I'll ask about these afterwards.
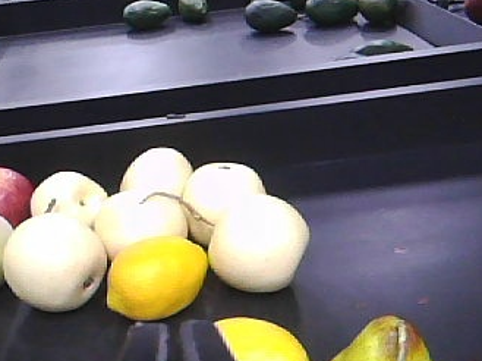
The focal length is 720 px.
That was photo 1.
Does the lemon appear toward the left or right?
left
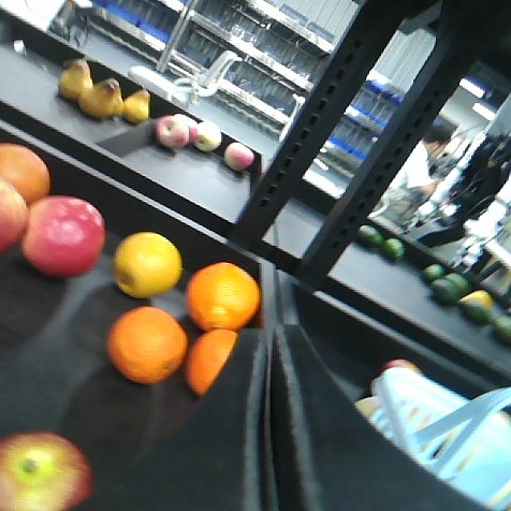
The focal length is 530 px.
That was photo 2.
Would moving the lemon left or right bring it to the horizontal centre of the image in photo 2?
right
